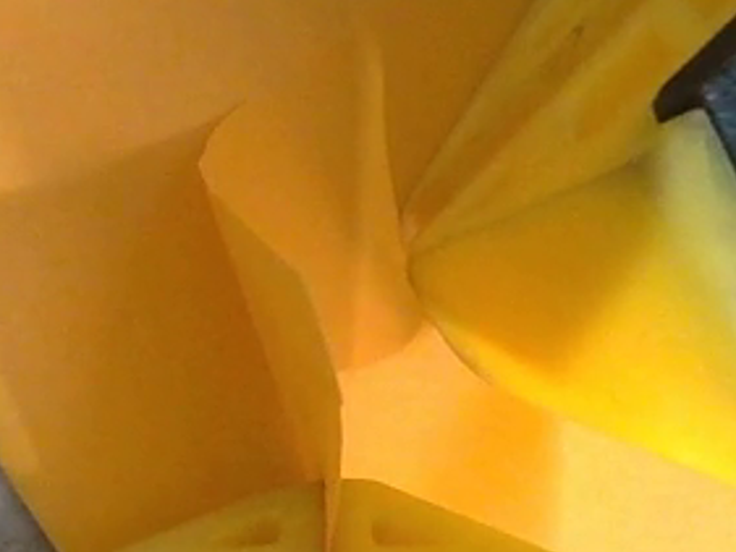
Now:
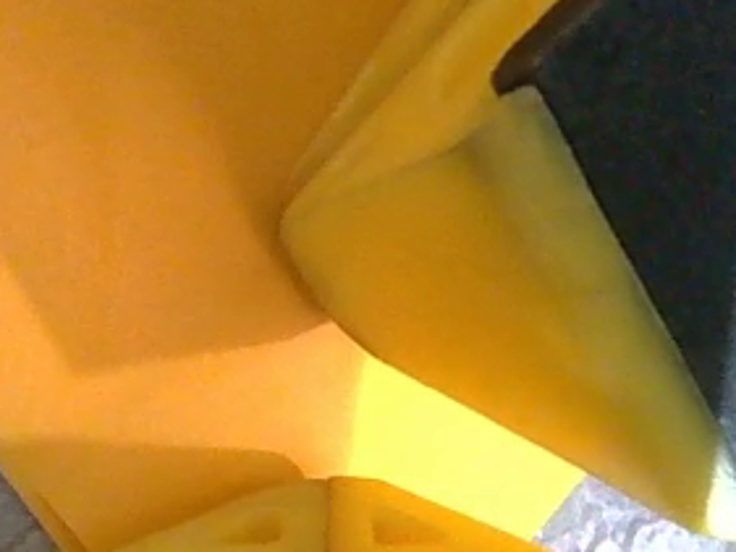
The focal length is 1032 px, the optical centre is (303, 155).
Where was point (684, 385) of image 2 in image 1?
moved
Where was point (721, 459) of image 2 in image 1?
moved
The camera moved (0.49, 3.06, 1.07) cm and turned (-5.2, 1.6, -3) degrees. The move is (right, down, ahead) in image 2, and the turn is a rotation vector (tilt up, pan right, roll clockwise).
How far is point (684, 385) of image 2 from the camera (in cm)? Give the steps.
Same point in image 1: it moved, so can't triangulate
Estimated depth ≈ 6.1 cm
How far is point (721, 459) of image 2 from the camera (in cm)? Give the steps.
Same point in image 1: it moved, so can't triangulate
Estimated depth ≈ 6.3 cm
